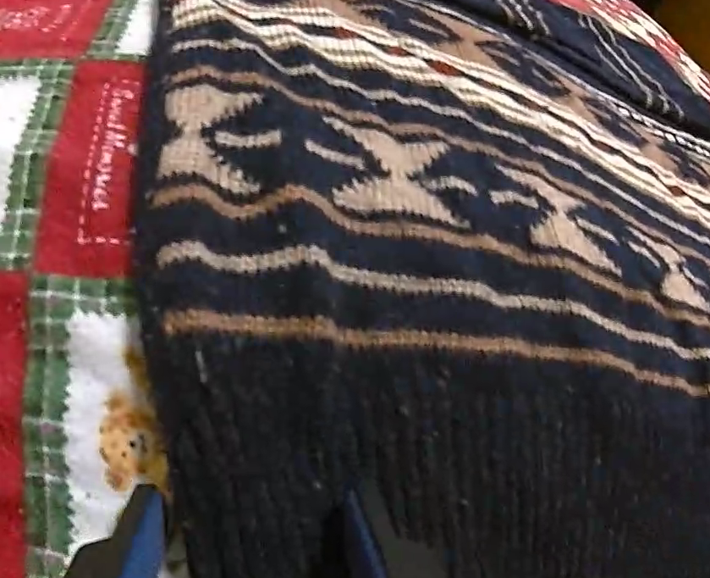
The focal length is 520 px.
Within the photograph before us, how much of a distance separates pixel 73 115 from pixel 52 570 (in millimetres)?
135

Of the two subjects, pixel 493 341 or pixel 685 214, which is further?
pixel 685 214

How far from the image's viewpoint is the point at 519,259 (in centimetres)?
16.9

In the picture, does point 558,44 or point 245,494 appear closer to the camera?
point 245,494

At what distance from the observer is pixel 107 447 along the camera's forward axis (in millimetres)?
104

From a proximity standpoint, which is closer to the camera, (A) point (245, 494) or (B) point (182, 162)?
(A) point (245, 494)

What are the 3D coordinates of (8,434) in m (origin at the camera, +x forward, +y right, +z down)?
(0.097, -0.080, 0.032)

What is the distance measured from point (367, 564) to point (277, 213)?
92 millimetres

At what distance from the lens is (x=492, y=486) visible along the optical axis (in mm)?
126

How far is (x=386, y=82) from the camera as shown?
7.82 inches

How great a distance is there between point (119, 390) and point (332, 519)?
0.191 feet

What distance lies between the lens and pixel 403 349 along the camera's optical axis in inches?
5.23

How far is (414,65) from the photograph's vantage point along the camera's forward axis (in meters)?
0.215

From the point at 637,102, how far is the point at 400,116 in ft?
0.965

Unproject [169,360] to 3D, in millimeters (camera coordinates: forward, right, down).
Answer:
(110, -41, 16)

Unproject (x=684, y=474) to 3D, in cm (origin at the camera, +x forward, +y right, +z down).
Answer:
(15.2, 12.4, 5.9)

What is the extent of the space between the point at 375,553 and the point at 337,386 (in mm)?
43

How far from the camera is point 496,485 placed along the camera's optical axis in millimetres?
127

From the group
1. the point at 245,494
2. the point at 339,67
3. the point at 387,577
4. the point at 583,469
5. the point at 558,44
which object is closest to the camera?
the point at 387,577

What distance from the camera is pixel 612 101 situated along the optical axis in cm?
31.8

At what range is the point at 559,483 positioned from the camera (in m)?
0.133

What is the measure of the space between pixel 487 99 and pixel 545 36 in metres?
0.194

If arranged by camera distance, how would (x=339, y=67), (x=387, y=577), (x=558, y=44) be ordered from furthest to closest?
(x=558, y=44) → (x=339, y=67) → (x=387, y=577)
